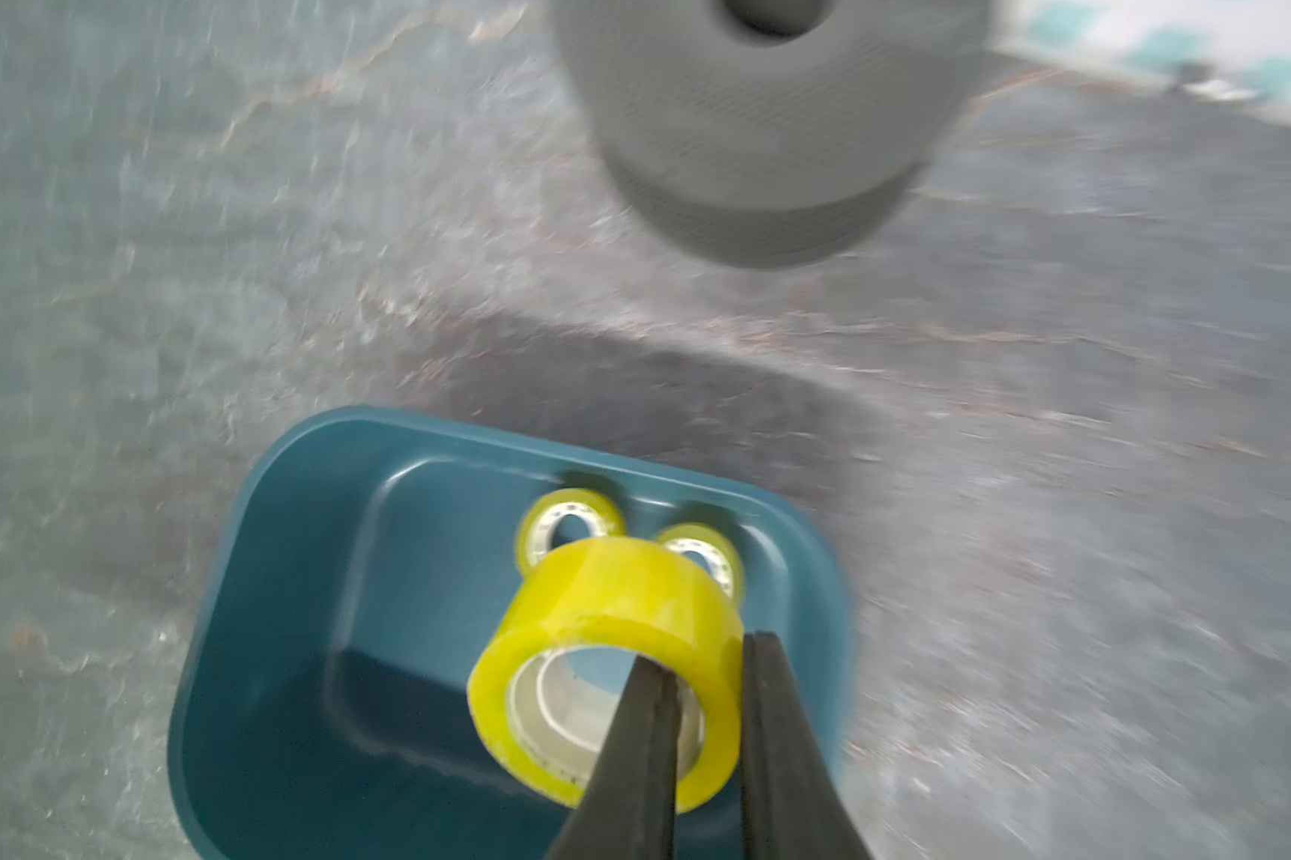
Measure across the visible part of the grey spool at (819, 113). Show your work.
Real size ≈ 15.4 cm
Edge pixels: (588, 113), (955, 113)
Apparent size = 955 − 588 = 367 px
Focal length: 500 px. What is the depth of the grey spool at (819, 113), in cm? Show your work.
Depth = focal length × real size ÷ apparent size = 500 × 15.4 ÷ 367 = 21.0 cm
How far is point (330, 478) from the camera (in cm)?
23.0
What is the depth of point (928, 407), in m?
0.259
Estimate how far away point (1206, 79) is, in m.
0.283
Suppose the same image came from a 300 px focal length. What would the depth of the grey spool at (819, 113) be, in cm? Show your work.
Depth = focal length × real size ÷ apparent size = 300 × 15.4 ÷ 367 = 12.6 cm
